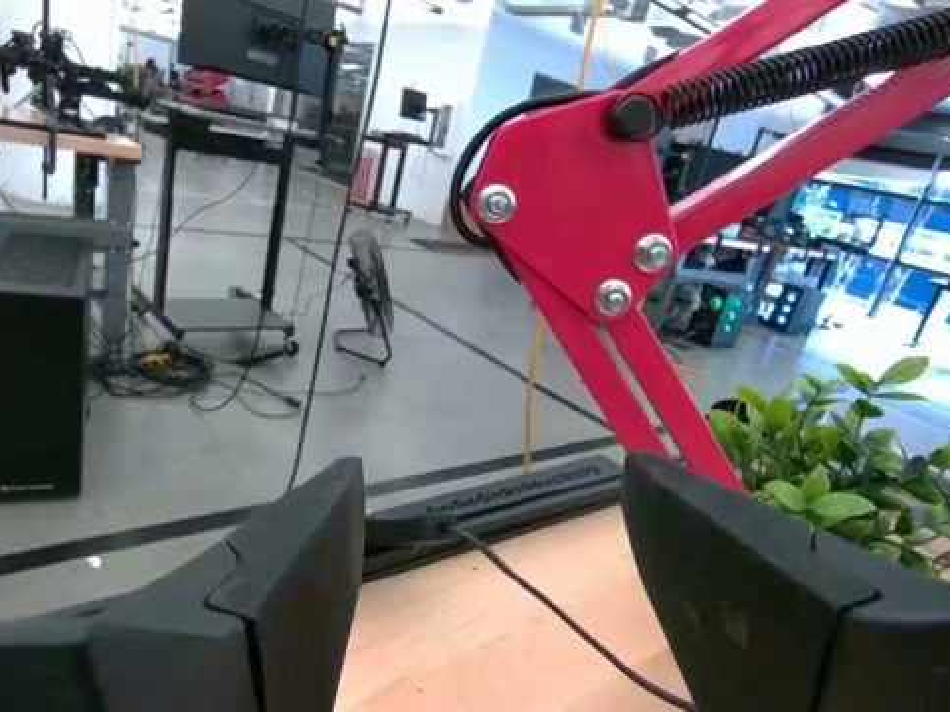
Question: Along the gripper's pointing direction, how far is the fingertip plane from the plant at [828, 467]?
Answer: 232mm.

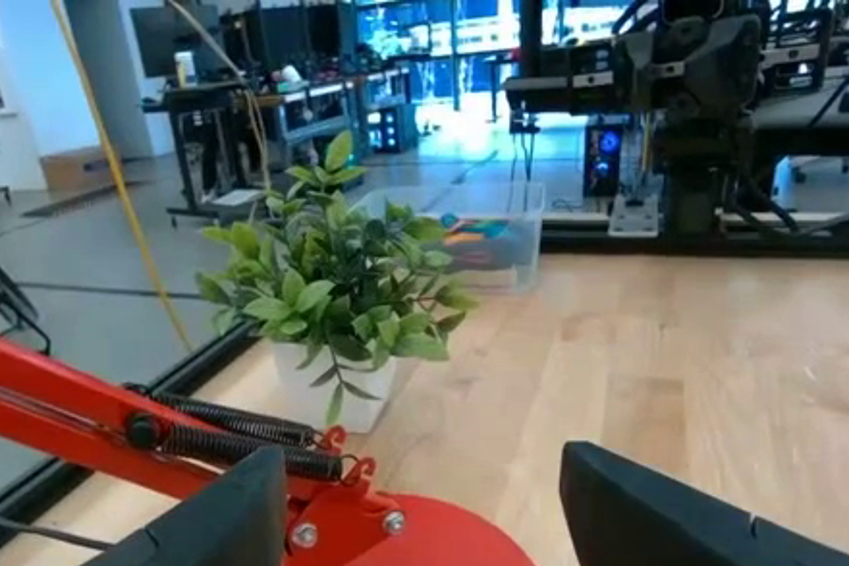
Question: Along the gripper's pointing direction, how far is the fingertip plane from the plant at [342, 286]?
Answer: 262mm.

